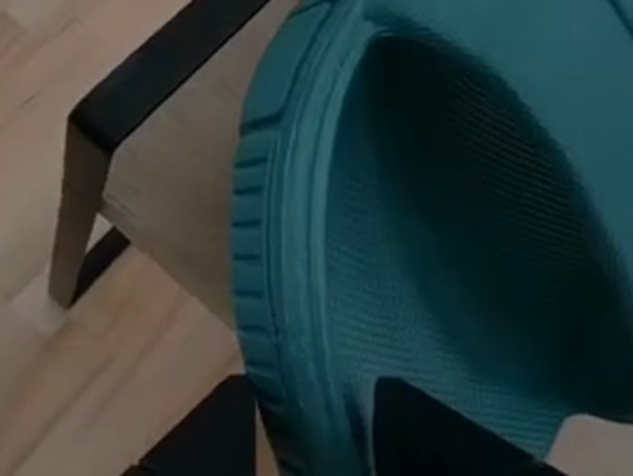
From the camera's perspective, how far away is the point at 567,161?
0.111 meters

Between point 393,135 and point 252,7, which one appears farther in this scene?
point 252,7

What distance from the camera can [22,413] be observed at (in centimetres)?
27.1

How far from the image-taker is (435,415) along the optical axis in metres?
0.089

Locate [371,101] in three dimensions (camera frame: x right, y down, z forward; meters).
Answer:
(0.009, -0.023, 0.121)

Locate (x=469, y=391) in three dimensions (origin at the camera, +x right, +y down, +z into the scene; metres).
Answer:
(0.029, 0.030, 0.134)

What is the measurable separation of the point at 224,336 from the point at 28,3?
18.3 centimetres

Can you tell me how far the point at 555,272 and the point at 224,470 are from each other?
0.275 feet

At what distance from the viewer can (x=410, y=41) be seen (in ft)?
0.368

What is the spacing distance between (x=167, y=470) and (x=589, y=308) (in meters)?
0.092

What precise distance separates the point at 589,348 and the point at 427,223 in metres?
0.040

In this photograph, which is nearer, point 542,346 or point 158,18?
point 542,346

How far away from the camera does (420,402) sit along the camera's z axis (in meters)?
0.095

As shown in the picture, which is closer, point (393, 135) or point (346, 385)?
point (346, 385)

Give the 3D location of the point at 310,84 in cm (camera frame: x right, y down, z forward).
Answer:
(-0.1, -2.2, 10.4)

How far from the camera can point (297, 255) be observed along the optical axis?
0.097 m

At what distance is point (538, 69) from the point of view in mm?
110

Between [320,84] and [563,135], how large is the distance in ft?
0.126

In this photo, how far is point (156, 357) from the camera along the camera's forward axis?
0.298 metres

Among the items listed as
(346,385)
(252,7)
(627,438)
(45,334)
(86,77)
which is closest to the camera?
(346,385)

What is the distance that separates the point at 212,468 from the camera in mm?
71

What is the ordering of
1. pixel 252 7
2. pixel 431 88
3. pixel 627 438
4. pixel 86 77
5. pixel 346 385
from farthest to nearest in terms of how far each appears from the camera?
pixel 86 77, pixel 627 438, pixel 252 7, pixel 431 88, pixel 346 385
